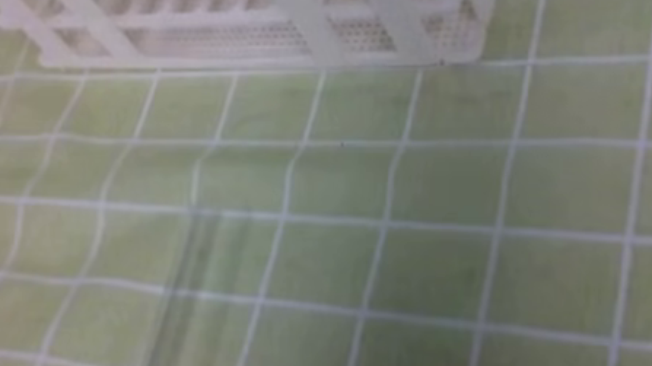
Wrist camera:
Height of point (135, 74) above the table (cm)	0.0
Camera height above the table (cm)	30.2
